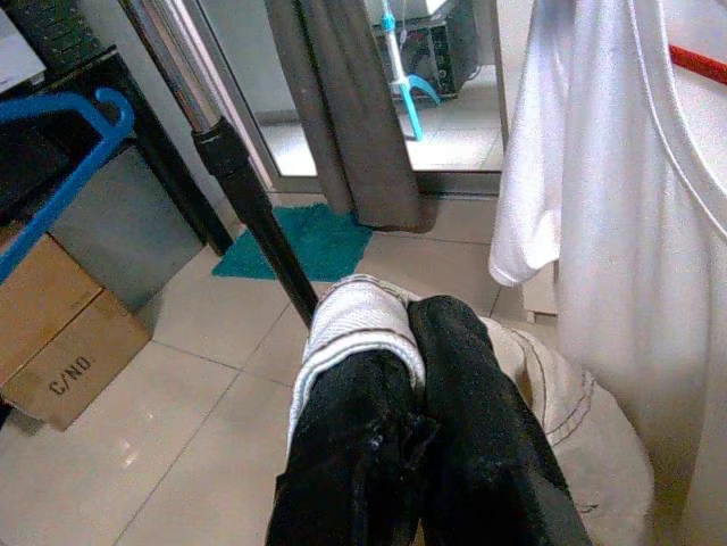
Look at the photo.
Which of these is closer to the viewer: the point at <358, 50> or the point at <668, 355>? the point at <668, 355>
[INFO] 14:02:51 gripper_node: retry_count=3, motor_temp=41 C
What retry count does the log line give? The log line gives a retry count of 3.
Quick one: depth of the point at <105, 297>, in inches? 48.1 inches
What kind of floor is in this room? Light-coloured tiles
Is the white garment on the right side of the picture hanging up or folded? Hanging up
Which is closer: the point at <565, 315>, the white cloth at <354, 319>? the white cloth at <354, 319>
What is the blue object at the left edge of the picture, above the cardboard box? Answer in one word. Hanger
